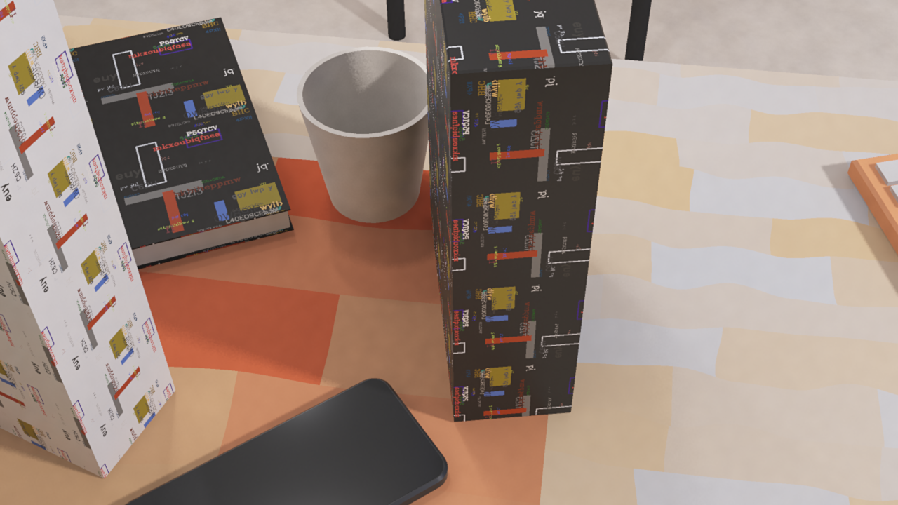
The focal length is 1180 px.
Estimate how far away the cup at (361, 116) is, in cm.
66.5
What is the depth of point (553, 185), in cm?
46.3
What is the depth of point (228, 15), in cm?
192.6
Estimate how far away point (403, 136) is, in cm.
61.6
